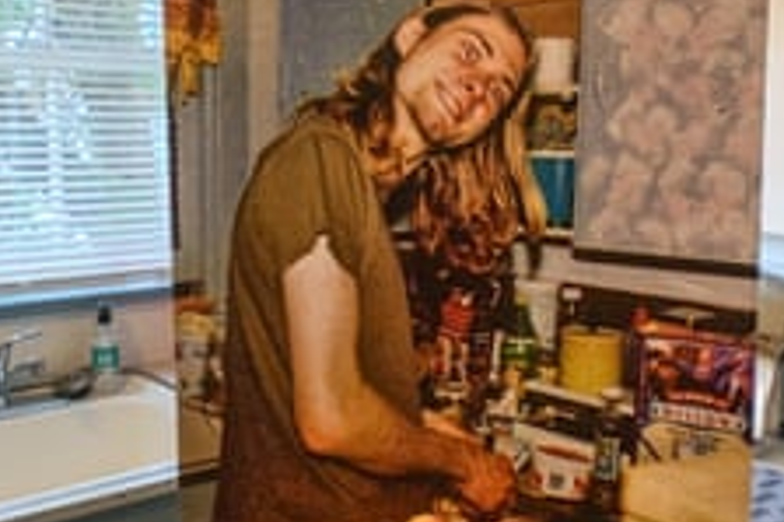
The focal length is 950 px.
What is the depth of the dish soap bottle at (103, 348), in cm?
197.2
